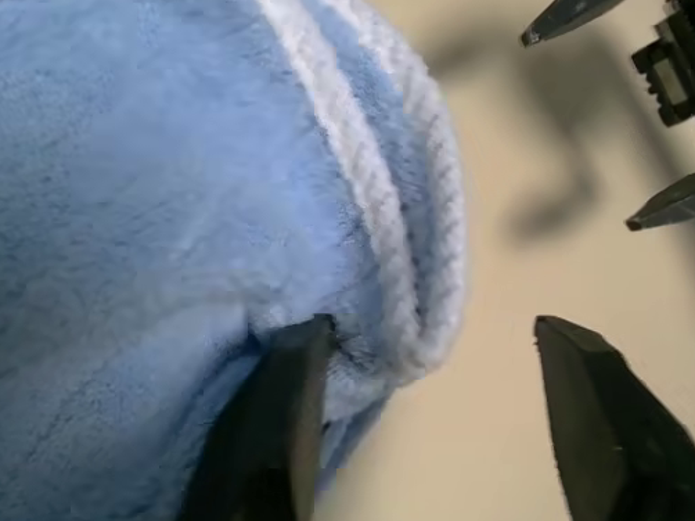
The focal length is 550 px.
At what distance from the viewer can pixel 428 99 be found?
13.2 centimetres

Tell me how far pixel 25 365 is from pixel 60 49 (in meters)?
0.07

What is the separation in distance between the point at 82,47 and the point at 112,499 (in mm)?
95

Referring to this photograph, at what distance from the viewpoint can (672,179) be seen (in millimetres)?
293

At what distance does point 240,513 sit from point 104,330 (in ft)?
0.17

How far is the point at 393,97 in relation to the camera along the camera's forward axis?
135 mm

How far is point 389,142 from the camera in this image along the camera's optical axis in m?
0.13

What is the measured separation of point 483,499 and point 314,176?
10.7 cm

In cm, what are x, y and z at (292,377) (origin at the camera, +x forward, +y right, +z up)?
(9.1, -0.9, -1.9)

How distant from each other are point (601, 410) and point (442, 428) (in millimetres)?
86

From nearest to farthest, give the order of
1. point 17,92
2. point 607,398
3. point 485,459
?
point 607,398, point 17,92, point 485,459

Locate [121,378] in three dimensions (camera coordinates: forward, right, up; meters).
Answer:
(0.100, -0.041, -0.021)

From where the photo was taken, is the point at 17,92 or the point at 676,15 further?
the point at 676,15

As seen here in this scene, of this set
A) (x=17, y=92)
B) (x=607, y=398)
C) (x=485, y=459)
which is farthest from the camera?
(x=485, y=459)

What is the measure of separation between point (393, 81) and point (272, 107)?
0.03 metres

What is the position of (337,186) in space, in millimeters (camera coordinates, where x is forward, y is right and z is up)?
(133, -2, 18)

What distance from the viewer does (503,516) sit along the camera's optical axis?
0.16m

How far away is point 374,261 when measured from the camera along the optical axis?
131 millimetres

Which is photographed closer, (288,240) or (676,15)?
(288,240)

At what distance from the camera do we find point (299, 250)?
0.419ft

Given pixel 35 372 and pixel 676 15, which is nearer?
pixel 35 372

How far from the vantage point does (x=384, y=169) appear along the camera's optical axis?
13.2 centimetres

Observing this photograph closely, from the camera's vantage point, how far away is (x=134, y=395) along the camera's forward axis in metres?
0.10
